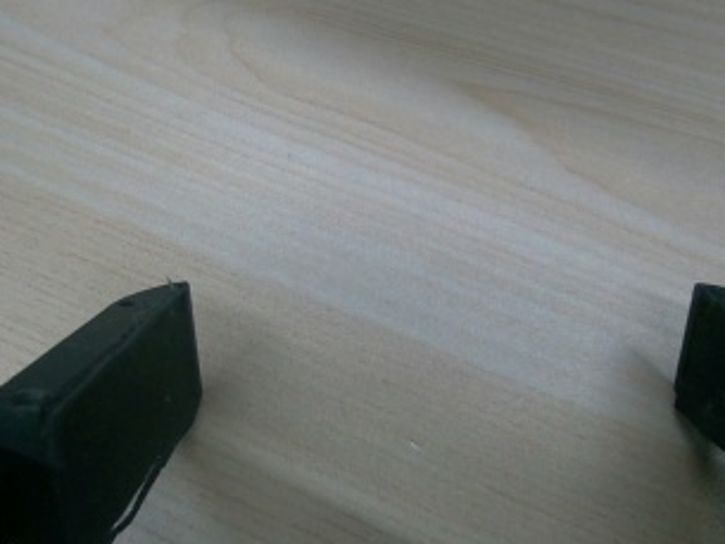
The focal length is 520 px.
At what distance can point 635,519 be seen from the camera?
0.09 m

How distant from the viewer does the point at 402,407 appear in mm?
98

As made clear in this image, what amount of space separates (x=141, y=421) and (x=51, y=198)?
79mm

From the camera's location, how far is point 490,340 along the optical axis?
103mm

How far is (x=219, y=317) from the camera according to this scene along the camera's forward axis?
109 millimetres

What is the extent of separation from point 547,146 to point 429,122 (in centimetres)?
3.0

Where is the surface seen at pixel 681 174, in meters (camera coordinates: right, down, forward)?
(0.076, -0.023, 0.118)

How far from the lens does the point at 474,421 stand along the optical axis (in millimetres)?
96

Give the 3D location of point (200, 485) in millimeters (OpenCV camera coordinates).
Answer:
(-29, 38, 94)

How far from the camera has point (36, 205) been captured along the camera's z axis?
124 millimetres

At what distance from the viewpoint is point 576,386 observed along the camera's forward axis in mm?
98

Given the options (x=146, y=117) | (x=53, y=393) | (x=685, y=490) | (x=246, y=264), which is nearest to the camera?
(x=53, y=393)

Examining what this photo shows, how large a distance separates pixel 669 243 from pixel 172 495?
0.370 ft

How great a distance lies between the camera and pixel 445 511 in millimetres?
90

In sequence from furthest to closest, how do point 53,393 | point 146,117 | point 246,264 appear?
1. point 146,117
2. point 246,264
3. point 53,393

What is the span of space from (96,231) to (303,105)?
2.27 inches

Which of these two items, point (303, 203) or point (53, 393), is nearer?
point (53, 393)

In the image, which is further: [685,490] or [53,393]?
[685,490]

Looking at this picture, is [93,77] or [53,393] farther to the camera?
[93,77]

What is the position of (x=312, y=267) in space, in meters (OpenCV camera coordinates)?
(-0.011, -0.001, 0.113)

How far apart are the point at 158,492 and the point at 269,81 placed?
0.10m

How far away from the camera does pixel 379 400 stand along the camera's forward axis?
0.10m
